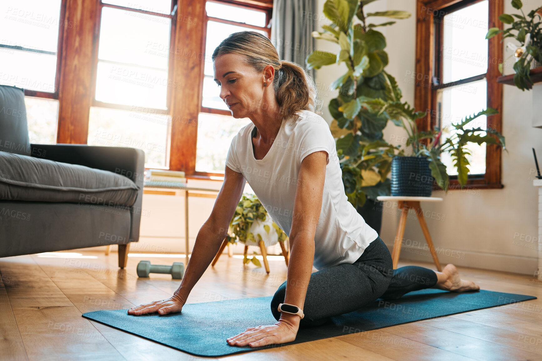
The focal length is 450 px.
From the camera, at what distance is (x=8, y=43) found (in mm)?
3588

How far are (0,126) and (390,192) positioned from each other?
8.20ft

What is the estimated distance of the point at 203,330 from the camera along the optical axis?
3.88 ft

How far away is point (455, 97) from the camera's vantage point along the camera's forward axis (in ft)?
11.8

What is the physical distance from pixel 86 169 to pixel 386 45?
2.42 metres

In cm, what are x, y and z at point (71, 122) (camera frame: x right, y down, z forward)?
(-165, -48, 368)

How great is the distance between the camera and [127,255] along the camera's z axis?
2529 mm

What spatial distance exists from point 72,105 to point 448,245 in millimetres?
3231

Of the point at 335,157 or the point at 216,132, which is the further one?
the point at 216,132

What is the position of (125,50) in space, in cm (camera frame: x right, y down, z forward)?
(-129, -115, 396)

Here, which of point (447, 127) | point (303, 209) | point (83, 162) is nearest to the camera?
point (303, 209)

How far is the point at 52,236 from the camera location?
1754 millimetres

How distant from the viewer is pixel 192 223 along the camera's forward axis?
12.9ft

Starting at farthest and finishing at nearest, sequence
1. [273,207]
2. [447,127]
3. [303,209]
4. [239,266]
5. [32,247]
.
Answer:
[447,127] > [239,266] > [32,247] > [273,207] > [303,209]

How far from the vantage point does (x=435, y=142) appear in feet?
10.1

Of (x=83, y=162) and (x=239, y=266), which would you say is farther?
(x=239, y=266)

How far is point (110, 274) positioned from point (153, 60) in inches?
94.5

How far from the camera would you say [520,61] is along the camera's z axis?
264 cm

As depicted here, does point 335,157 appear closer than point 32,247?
Yes

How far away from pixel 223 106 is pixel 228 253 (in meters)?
1.44

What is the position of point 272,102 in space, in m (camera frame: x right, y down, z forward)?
(0.00, -0.23, 1.31)

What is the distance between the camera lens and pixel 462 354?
105 cm

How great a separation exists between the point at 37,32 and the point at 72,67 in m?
0.39
